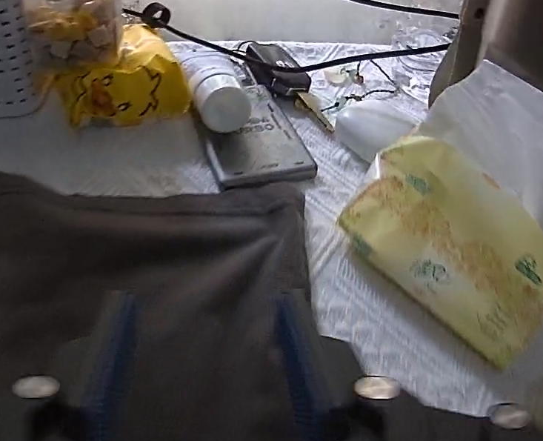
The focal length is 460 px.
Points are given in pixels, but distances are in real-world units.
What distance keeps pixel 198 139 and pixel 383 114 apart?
125 mm

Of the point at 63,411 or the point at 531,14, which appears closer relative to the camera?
the point at 63,411

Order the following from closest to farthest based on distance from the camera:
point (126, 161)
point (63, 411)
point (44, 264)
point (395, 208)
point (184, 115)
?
point (63, 411) → point (44, 264) → point (395, 208) → point (126, 161) → point (184, 115)

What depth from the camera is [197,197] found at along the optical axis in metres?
0.250

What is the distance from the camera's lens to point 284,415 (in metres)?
0.173

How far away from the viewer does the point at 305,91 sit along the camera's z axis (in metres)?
0.333

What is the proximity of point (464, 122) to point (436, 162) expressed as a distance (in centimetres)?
2.6

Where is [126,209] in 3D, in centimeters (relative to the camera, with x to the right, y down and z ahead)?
(-7.5, -0.5, 22.8)

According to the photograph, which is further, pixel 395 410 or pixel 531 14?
pixel 531 14

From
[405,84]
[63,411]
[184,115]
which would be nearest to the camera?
[63,411]

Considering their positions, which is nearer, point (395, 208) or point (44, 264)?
point (44, 264)

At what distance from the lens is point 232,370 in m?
0.177

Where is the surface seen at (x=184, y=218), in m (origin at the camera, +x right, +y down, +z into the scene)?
(-0.044, -0.001, 0.230)

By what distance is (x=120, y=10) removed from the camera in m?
0.279

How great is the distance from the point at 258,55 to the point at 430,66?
168 mm

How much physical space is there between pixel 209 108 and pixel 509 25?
7.27 inches

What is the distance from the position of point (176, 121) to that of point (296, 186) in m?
0.099

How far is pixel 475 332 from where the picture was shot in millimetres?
196

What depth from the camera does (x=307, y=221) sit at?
10.03 inches

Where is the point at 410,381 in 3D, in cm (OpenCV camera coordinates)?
(6.5, 7.3, 19.3)

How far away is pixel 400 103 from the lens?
350mm

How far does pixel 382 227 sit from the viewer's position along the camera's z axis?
0.734 ft

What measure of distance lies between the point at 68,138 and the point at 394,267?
0.731ft
